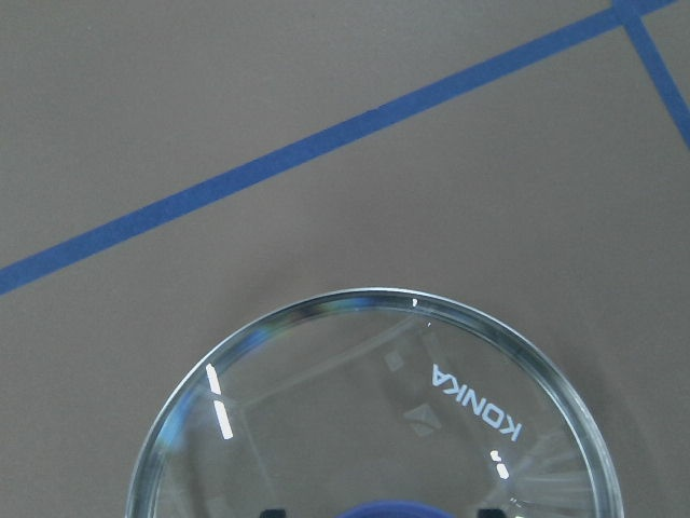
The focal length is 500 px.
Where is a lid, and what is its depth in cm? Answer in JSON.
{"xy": [358, 404], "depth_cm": 20.7}
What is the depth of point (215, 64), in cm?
22.5
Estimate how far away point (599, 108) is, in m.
0.237
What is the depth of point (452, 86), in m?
0.232
